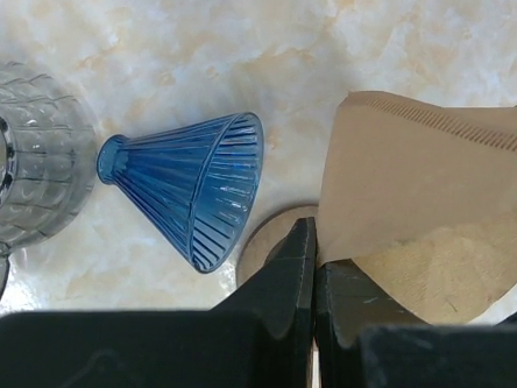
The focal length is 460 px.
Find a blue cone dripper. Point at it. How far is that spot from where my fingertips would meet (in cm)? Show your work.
Where the fingertips would meet: at (315, 234), depth ≈ 14.9 cm
Blue cone dripper: at (191, 177), depth ≈ 23.0 cm
Forward = object depth − fingertip depth = 23.0 − 14.9 = 8.1 cm
Right of the fingertips ≈ -6.2 cm
Down from the fingertips ≈ -1.8 cm
Distance = √(forward² + right² + down²) = √(8.1² + (-6.2)² + (-1.8)²) = 10.4 cm
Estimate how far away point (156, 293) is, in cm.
29.8
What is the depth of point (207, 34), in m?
0.299
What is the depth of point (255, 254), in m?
0.299
